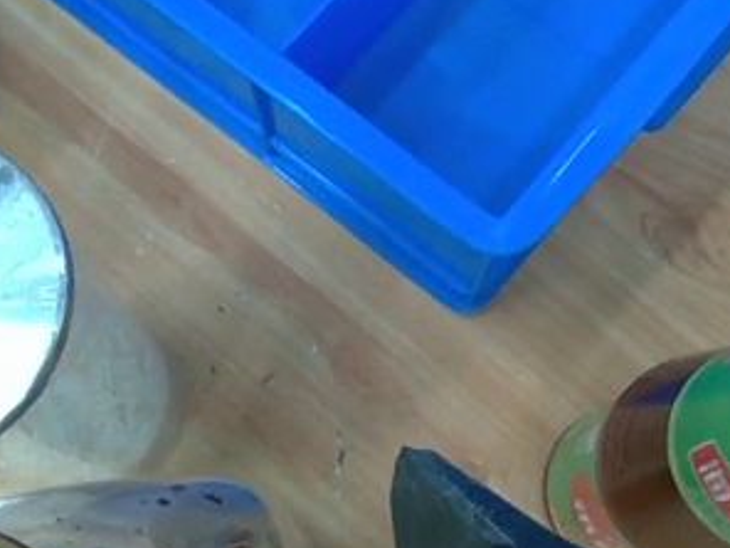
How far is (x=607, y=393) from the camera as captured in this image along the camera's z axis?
344 mm

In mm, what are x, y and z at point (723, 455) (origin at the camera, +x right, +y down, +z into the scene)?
(61, 32, 193)

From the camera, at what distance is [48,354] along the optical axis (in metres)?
0.190

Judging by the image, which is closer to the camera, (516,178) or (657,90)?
(657,90)

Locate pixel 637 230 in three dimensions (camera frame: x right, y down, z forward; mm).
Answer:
(85, -13, 358)

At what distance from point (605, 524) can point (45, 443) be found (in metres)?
0.132

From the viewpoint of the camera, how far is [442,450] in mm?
339

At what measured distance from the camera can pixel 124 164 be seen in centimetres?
36.4

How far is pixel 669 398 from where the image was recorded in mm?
221

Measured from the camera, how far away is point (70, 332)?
7.82 inches

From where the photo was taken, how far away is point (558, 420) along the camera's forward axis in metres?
0.341

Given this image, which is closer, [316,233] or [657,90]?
[657,90]

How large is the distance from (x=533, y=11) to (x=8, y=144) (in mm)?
186

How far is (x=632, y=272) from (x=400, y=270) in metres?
0.072

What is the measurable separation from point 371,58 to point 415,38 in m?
0.016

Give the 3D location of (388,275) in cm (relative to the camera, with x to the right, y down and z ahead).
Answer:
(0.6, 0.1, 35.4)

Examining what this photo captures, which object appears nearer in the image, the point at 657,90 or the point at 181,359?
the point at 657,90

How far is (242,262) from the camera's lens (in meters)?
0.355

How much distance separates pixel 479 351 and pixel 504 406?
0.74 inches

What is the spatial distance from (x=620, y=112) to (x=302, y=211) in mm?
119

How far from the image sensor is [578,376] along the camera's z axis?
13.59 inches
